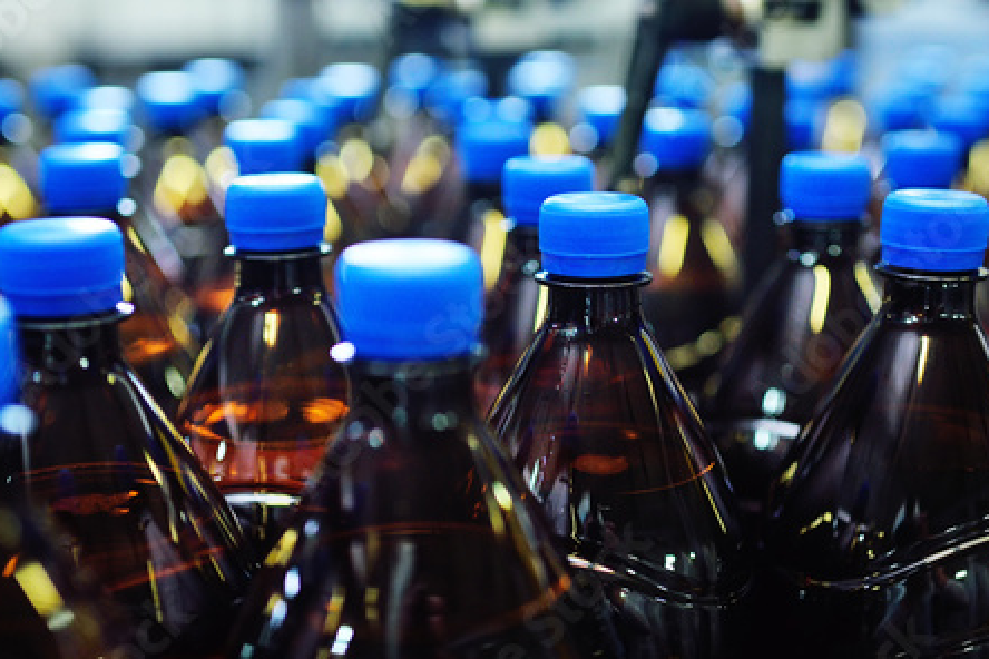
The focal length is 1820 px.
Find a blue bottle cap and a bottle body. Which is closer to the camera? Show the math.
Blue bottle cap: pixel (410, 299), depth ≈ 37.3 cm
Bottle body: pixel (633, 497), depth ≈ 46.3 cm
Depths: 37.3 < 46.3
Closer to the camera: blue bottle cap
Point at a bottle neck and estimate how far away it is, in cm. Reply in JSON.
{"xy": [413, 392], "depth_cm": 38.9}
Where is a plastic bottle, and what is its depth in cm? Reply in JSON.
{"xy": [116, 461], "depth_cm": 43.7}
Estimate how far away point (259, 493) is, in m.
0.498
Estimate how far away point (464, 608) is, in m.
0.388
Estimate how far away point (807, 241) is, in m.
0.586
